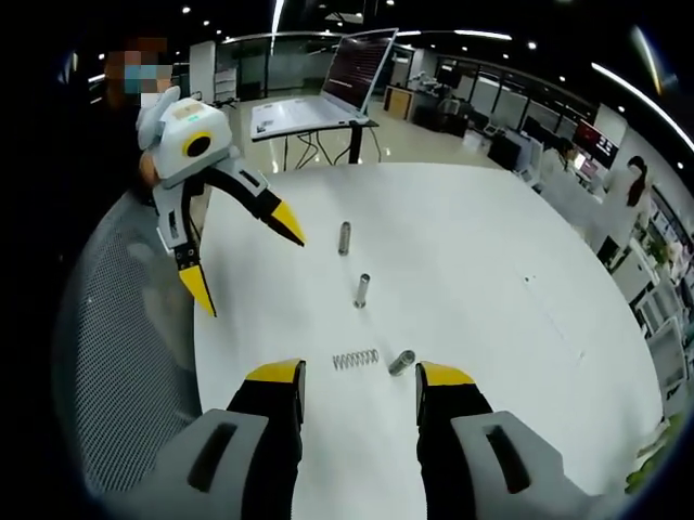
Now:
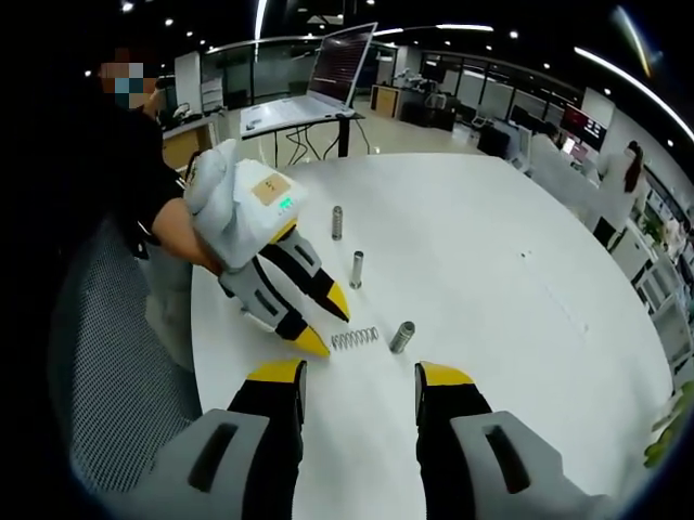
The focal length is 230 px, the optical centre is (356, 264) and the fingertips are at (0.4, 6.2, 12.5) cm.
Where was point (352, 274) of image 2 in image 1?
[357, 294]
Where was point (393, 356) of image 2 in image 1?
[392, 378]
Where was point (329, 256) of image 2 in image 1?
[334, 270]
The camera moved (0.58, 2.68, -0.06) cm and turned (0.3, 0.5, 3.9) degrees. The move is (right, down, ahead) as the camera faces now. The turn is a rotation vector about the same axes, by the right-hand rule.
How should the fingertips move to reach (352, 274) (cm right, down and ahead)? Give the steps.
In image 1: (357, 294)
Lens distortion: small
Without the rotation = (357, 294) rotated by (-0.3, -0.5, -3.9) degrees = (357, 295)
Parallax in y = 295 − 274 = 21 px
Pixels from centre = 295 − 264 = 31 px
Depth = (focal length × move down − pixels from centre × move ahead) ÷ parallax = (230 × 2.68 − 31 × (-0.06)) ÷ 21 = (616.4 − (-1.86)) ÷ 21 = 618.26 ÷ 21 = 29.4 cm
Right of the camera = (x − centre x) × depth ÷ focal length = (352 − 356) × 29.4 ÷ 230 = -0.5 cm
Down from the camera = (y − centre y) × depth ÷ focal length = (274 − 264) × 29.4 ÷ 230 = 1.3 cm
From the fingertips = (right, down, depth) − fingertips = (-0.5, 1.3, 29.4) − (0.4, 6.2, 12.5) = (-0.9, -4.9, 16.9) cm
Between the fingers? no
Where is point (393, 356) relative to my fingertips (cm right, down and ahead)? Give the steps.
In image 1: (392, 378)
Lens distortion: too large to triangulate
Estimated depth ≈ 24.6 cm
Right of the camera ≈ 4.2 cm
Down from the camera ≈ 10.5 cm
From the fingertips = (right, down, depth) − fingertips = (4.2, 10.5, 24.6) − (0.4, 6.2, 12.5) = (3.8, 4.3, 12.1) cm
Between the fingers? no
